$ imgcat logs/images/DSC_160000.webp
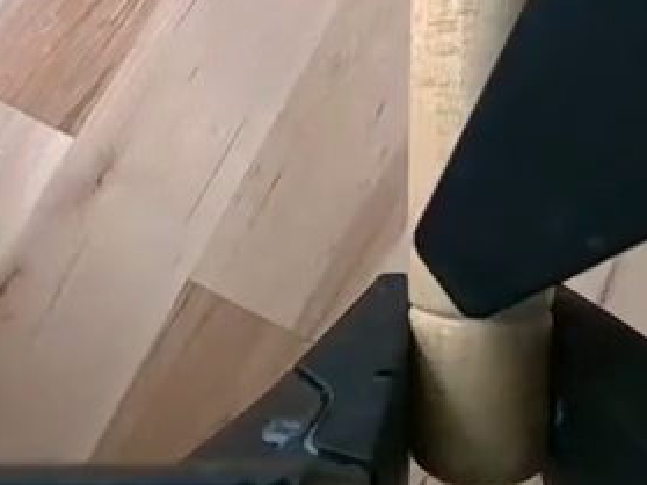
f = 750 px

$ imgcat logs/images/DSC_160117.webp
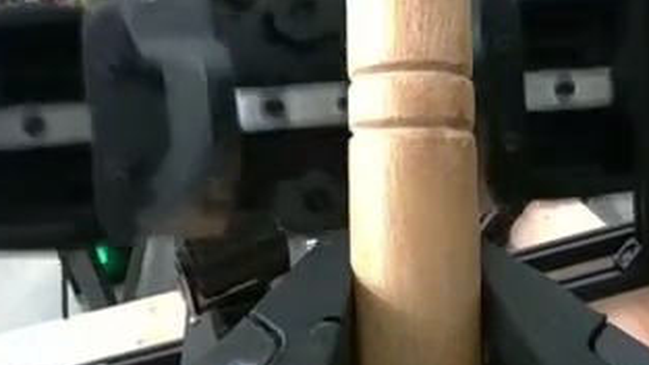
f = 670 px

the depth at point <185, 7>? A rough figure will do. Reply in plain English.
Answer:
In this image, the depth of point <185, 7> is roughly 165 mm.
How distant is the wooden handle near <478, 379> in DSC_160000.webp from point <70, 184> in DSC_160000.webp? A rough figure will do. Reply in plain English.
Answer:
The direct distance between point <70, 184> in DSC_160000.webp and the wooden handle near <478, 379> in DSC_160000.webp works out to 147 mm.
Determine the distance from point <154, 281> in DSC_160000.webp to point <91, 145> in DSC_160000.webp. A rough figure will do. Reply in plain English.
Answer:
The direct distance between point <154, 281> in DSC_160000.webp and point <91, 145> in DSC_160000.webp works out to 40 mm.
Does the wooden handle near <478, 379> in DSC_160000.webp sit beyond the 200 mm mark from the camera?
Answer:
No
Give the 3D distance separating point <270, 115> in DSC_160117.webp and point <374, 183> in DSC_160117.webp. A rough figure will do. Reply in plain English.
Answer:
The direct distance between point <270, 115> in DSC_160117.webp and point <374, 183> in DSC_160117.webp works out to 96 mm.
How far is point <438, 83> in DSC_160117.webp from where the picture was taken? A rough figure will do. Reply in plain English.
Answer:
The estimated depth of point <438, 83> in DSC_160117.webp from the camera is 87 mm.
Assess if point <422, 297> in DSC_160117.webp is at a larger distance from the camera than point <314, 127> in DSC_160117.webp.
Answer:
No
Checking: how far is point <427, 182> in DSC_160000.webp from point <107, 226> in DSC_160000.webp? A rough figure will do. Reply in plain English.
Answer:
Between point <427, 182> in DSC_160000.webp and point <107, 226> in DSC_160000.webp, the distance is 134 mm.
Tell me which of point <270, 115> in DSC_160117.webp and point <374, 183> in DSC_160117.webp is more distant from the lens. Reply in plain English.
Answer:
Of the pair point <270, 115> in DSC_160117.webp and point <374, 183> in DSC_160117.webp, the one farther out is point <270, 115> in DSC_160117.webp.
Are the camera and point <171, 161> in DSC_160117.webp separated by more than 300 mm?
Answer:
No
